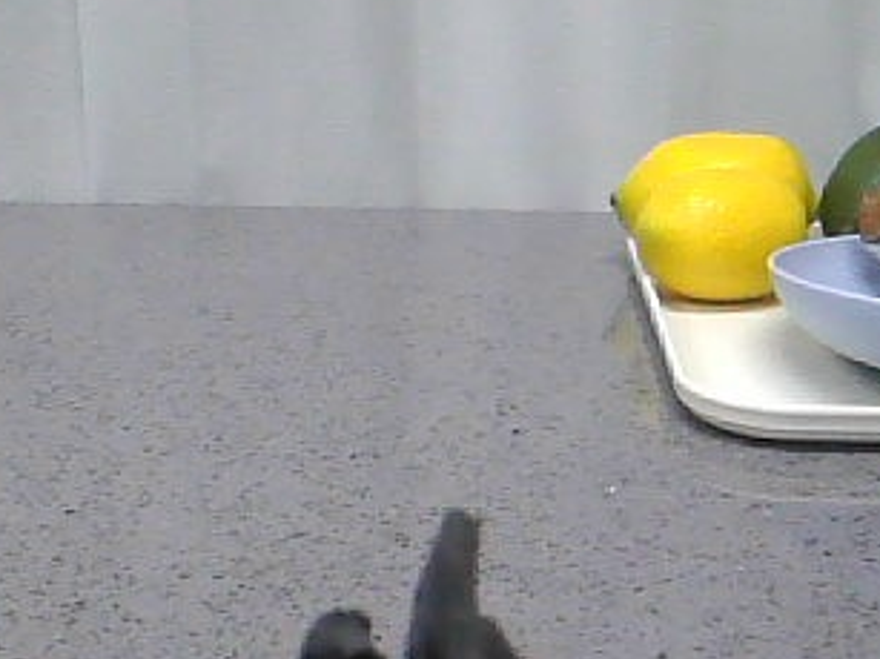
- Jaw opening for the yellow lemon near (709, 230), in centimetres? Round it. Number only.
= 7
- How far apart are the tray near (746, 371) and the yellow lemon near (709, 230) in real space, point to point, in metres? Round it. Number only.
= 0.08
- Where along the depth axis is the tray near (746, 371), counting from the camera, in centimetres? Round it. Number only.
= 51
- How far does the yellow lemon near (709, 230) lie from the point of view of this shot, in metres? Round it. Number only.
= 0.57
